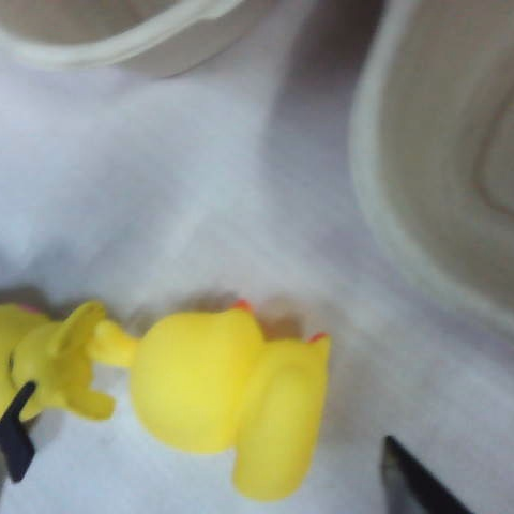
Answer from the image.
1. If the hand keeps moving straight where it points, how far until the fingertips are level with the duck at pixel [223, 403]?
1.7 centimeters
